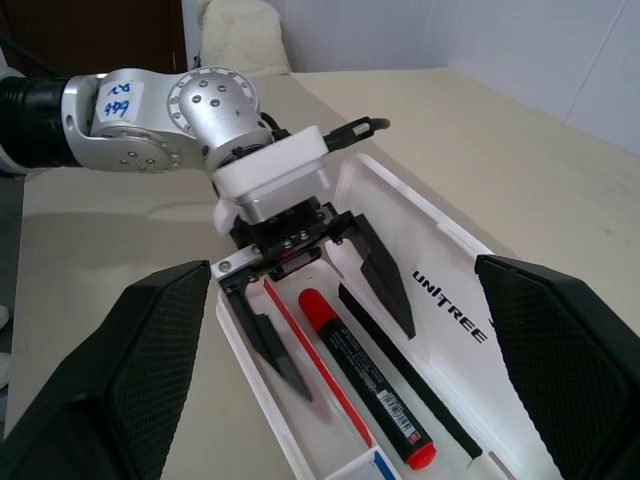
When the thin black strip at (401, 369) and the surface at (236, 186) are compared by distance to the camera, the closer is the surface at (236, 186).
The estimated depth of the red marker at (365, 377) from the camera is 9.9 inches.
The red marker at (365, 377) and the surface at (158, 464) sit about 7.8 inches from each other.
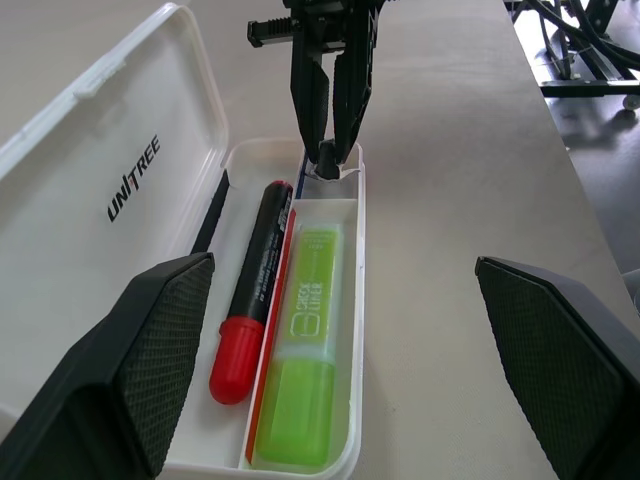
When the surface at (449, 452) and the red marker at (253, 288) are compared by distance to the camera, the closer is the surface at (449, 452).
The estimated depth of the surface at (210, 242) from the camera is 8.0 inches.
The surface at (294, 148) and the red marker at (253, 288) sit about 4.0 inches from each other.
